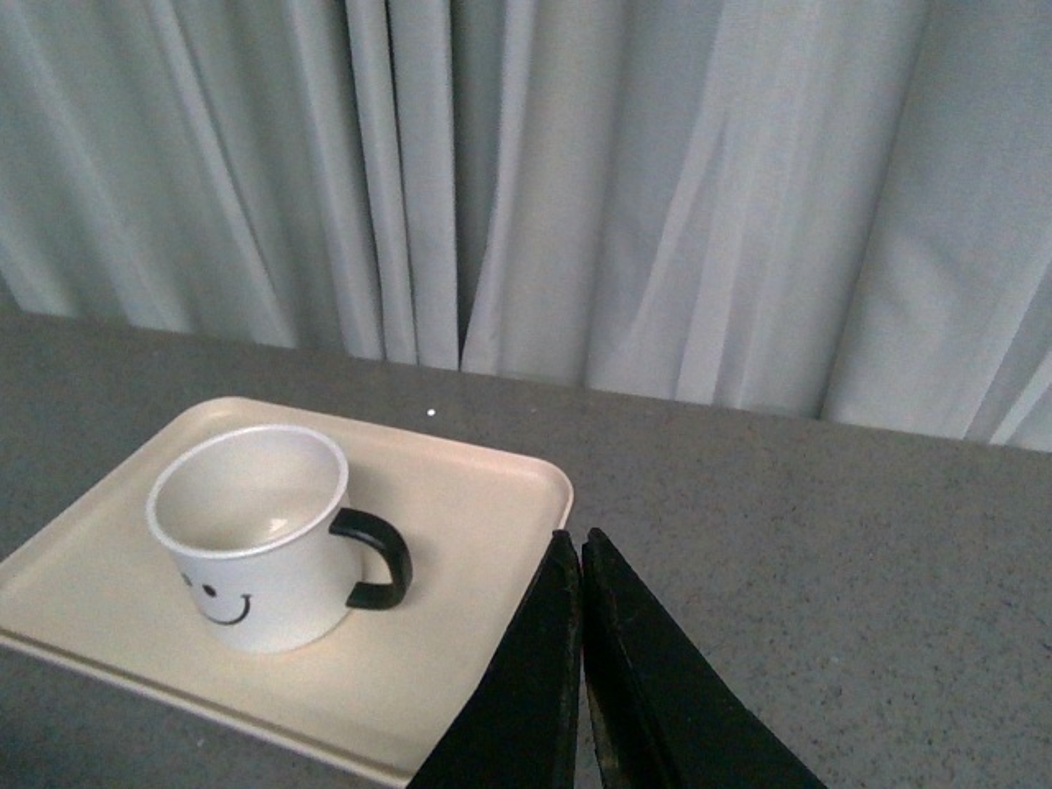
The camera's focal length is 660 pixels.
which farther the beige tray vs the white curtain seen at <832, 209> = white curtain
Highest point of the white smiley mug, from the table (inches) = 3.5
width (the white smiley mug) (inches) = 3.3
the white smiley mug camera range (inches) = 14.8
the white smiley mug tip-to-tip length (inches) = 4.7
